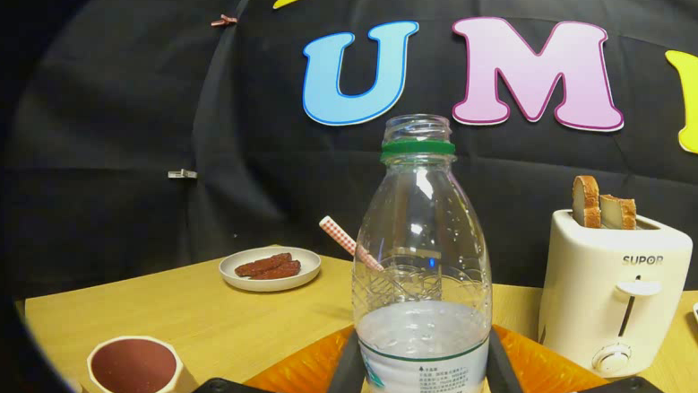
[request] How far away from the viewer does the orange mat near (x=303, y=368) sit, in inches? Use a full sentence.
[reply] From the viewpoint of this photo, the orange mat near (x=303, y=368) is 3.8in away.
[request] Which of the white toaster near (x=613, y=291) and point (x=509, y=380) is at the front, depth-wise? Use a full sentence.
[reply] Weighing the white toaster near (x=613, y=291) against point (x=509, y=380) for camera distance, the nearer is point (x=509, y=380).
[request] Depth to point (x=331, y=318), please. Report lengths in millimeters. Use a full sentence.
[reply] The camera sees point (x=331, y=318) at a depth of 375mm.
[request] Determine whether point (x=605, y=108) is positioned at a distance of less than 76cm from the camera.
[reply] yep
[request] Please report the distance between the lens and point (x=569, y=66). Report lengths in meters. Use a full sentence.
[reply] The z-distance from the camera to point (x=569, y=66) is 0.401m.
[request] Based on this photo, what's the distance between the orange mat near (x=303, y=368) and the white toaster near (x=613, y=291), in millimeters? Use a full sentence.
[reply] Measured point to point, the orange mat near (x=303, y=368) and the white toaster near (x=613, y=291) are 211mm apart.
